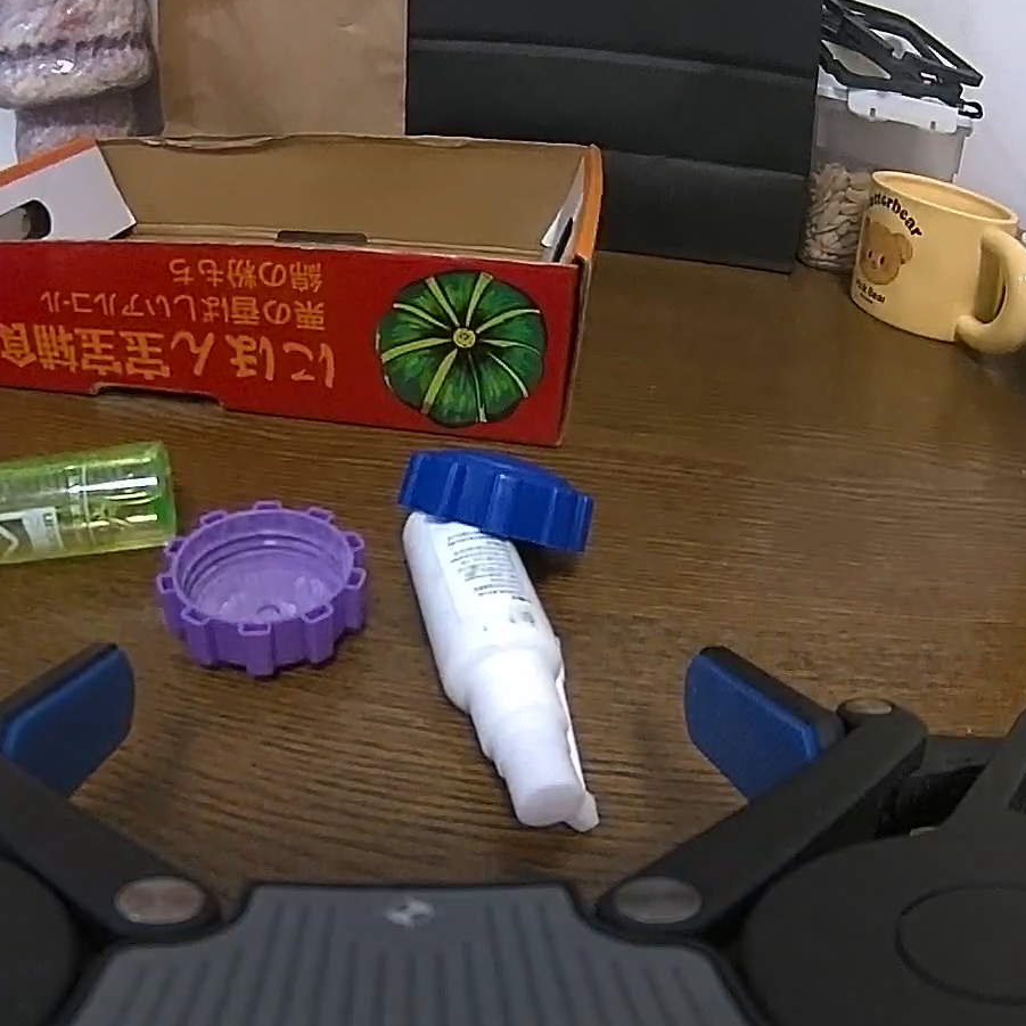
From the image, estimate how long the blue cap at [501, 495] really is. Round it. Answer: 5 cm
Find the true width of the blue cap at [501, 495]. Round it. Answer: 2 cm
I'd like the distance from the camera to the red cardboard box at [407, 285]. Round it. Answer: 28 cm
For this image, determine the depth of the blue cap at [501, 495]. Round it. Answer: 22 cm
